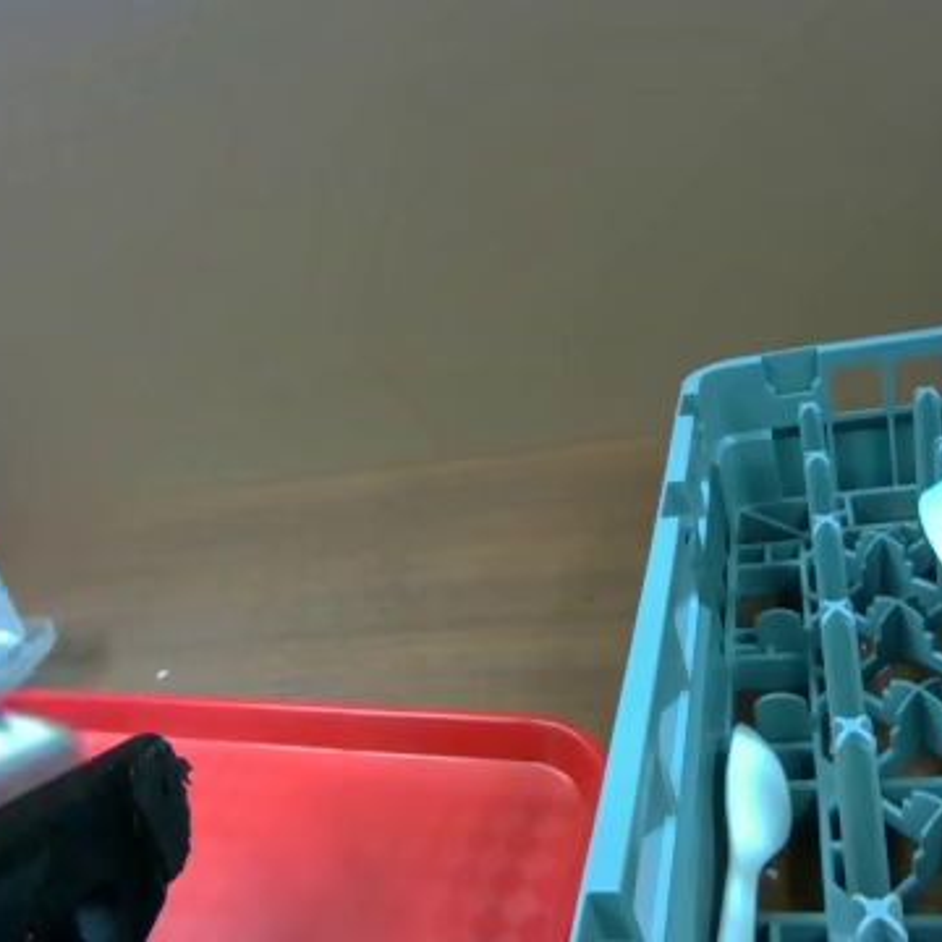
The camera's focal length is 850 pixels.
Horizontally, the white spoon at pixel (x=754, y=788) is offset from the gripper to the right.
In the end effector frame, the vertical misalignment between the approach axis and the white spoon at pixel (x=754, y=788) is 0.14 metres down.
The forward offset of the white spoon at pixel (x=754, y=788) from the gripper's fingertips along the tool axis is 0.13 metres.
